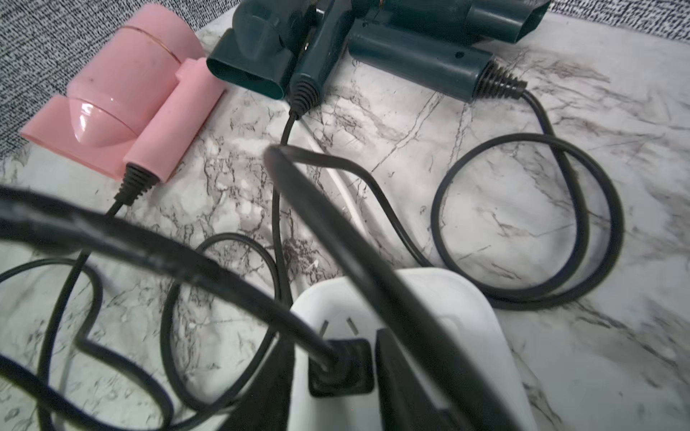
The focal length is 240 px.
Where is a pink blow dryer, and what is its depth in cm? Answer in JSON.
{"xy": [130, 114], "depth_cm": 21.0}
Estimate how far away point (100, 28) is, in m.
0.337
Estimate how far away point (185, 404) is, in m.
0.133
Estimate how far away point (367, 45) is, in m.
0.218
